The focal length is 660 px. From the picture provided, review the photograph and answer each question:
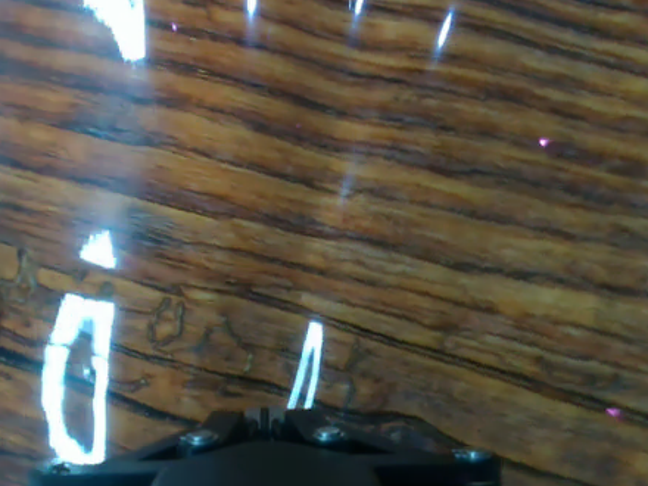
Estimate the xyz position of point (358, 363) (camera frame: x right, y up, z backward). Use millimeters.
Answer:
(18, -62, -349)

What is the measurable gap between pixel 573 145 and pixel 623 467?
0.165m

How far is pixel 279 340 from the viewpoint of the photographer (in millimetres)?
348

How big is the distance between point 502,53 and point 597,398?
0.595ft

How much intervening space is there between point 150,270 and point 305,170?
97mm

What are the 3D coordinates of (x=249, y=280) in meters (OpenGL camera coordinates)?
(-0.039, -0.020, -0.347)

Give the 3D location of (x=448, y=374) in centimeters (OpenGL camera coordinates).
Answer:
(6.4, -6.8, -35.0)

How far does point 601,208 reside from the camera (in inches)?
13.75

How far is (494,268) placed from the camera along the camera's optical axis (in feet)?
1.146

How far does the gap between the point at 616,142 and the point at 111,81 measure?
263mm

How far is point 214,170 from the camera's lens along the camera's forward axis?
346mm

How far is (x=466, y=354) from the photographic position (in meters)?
0.350

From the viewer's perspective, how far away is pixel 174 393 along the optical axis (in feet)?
1.142

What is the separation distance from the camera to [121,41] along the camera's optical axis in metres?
0.346

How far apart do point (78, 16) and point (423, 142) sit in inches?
7.64

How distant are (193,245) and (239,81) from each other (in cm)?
8.9

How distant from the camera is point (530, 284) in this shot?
350 millimetres

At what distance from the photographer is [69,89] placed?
347 mm
